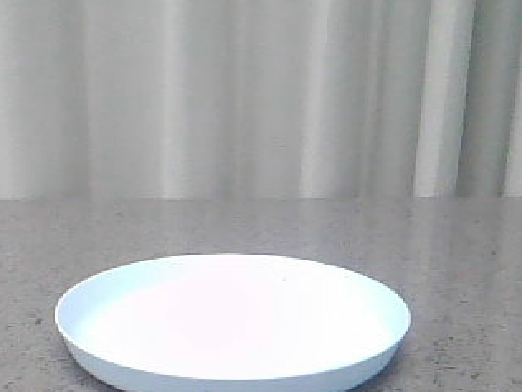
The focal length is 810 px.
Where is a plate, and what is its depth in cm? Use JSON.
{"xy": [250, 329], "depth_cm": 45.0}
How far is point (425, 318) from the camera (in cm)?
46.9
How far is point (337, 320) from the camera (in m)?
0.457
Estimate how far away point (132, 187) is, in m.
0.773
